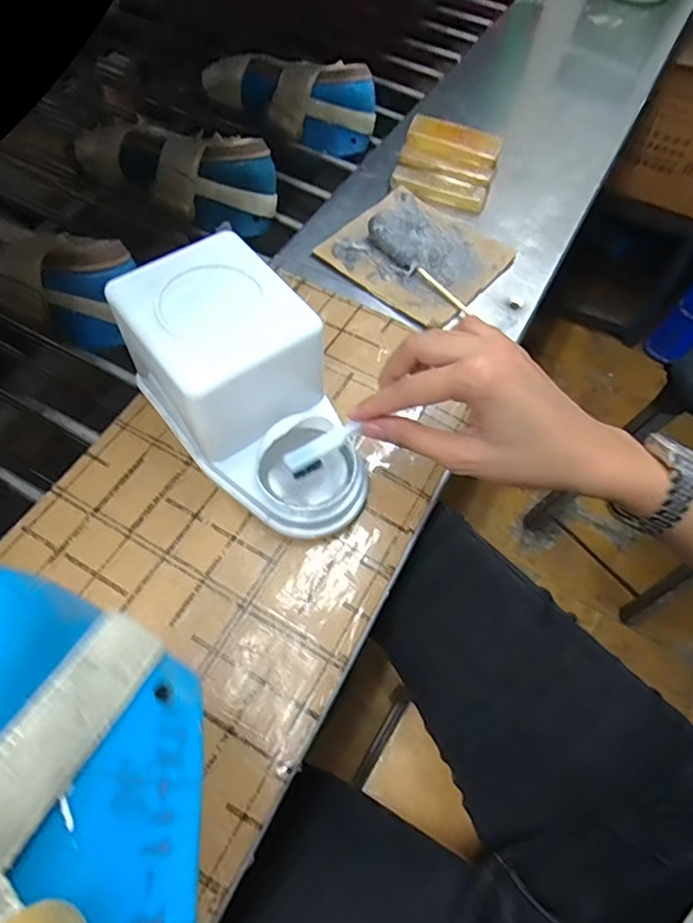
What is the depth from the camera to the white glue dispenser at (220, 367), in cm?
35.6
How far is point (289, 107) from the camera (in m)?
0.629
